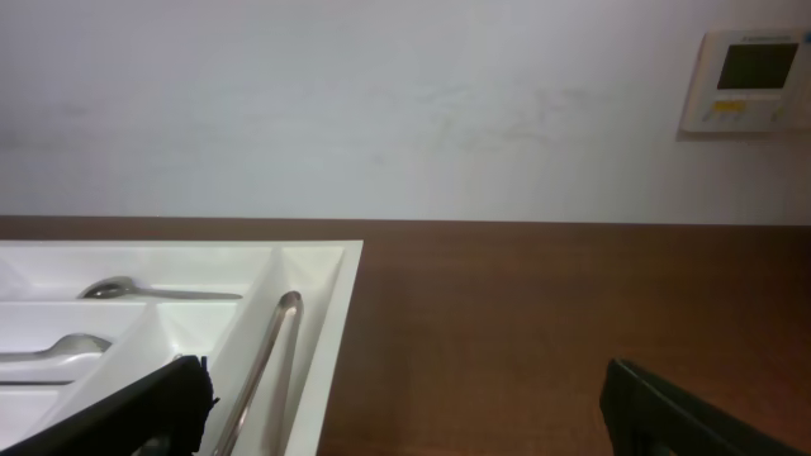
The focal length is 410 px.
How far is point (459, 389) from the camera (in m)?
0.333
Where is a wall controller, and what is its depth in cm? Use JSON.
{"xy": [748, 77], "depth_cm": 51.2}
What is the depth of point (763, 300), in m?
0.435
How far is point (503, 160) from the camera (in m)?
0.595
